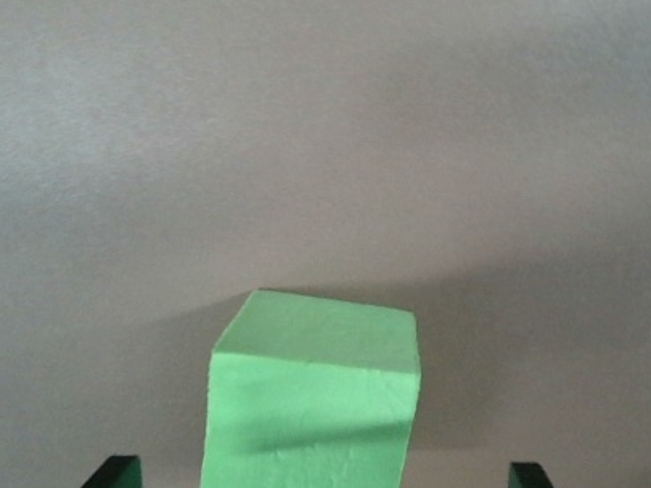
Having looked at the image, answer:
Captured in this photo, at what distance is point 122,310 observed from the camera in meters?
0.238

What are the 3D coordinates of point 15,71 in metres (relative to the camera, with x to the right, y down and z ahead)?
(-0.106, -0.059, 0.220)

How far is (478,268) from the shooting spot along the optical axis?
225mm

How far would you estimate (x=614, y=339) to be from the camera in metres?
0.227

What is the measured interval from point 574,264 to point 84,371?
7.48 inches

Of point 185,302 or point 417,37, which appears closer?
point 417,37

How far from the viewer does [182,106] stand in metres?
0.219

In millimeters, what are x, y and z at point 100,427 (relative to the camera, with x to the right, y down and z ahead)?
(-89, 73, 250)

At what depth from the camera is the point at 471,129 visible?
0.700ft

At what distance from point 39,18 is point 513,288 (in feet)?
0.620

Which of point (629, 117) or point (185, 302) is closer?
point (629, 117)

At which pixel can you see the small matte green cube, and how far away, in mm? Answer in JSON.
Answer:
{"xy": [312, 421], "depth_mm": 179}

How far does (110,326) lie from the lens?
240 mm

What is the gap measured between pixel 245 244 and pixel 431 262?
68 millimetres

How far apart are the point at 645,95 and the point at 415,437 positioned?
15.1 centimetres

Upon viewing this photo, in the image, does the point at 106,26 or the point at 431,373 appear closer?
the point at 106,26

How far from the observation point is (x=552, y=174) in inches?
8.46

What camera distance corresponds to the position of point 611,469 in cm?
23.9
